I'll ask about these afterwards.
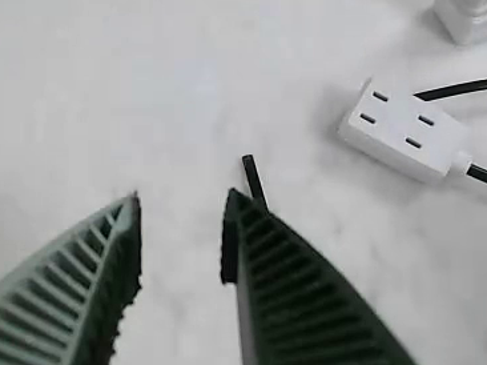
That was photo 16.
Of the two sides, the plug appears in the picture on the right.
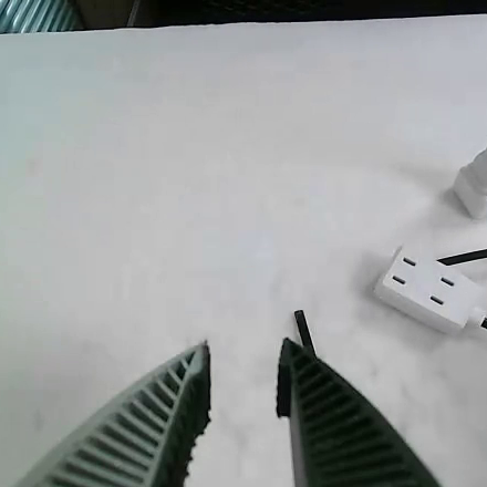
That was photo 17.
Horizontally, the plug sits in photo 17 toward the right.
